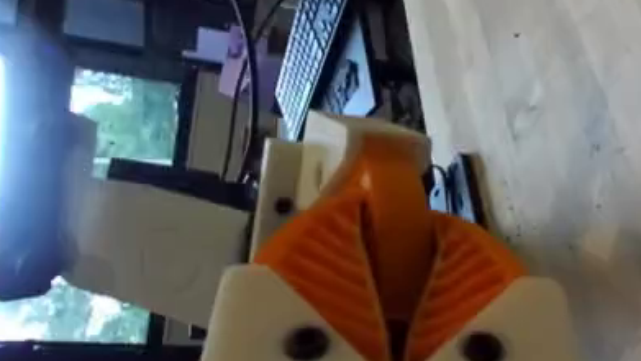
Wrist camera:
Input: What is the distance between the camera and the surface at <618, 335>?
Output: 11.9 in.
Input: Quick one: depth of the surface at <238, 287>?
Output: 6.2 in.
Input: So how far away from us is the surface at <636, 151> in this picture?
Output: 12.1 in.
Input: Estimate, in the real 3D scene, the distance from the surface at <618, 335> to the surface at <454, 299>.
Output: 7.7 in.
